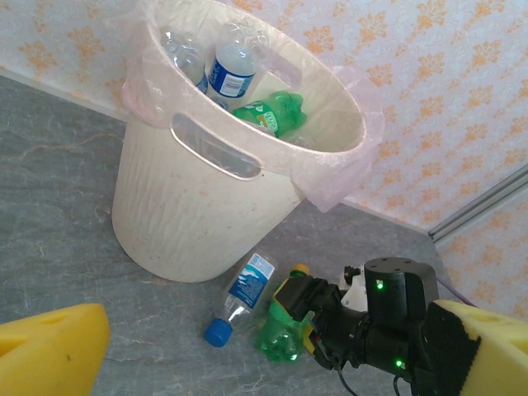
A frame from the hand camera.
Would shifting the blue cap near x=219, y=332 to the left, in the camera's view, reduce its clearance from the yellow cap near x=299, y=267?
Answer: no
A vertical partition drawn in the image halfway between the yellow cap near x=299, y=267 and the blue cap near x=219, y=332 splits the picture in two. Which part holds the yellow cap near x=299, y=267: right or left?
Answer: right
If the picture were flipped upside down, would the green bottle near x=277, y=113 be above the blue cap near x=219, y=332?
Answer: no
